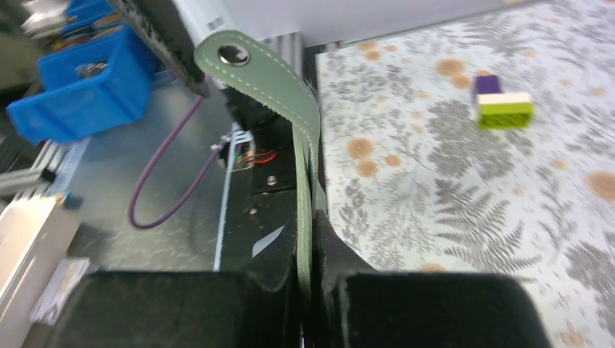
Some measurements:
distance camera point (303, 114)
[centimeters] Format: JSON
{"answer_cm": 10.5}

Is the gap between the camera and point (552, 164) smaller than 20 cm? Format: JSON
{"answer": false}

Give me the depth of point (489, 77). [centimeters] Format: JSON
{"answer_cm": 45.6}

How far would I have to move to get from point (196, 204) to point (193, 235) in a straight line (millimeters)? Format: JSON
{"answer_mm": 53}

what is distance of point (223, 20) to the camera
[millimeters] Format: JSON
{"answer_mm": 354}

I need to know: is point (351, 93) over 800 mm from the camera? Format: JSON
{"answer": false}

